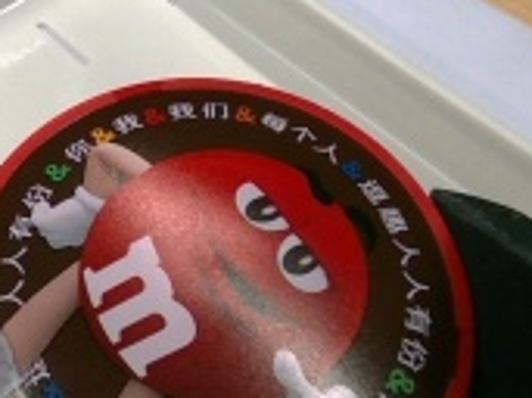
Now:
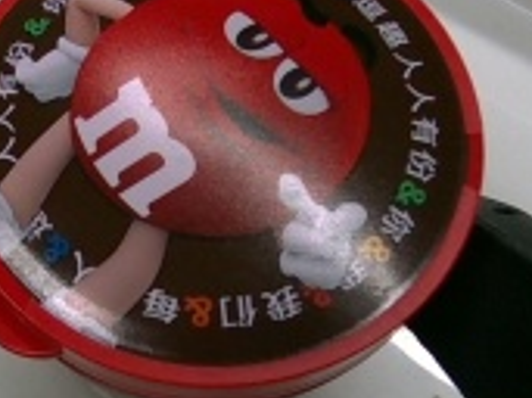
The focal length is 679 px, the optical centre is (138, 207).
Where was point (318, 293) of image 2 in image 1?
moved
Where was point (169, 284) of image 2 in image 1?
moved
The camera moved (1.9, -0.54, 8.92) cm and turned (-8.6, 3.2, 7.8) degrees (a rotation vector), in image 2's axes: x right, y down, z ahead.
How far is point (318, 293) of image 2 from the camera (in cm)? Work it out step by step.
Match in image 1: it moved, so can't triangulate
Depth ≈ 6.9 cm
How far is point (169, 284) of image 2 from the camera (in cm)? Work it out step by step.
Match in image 1: it moved, so can't triangulate
Depth ≈ 7.0 cm
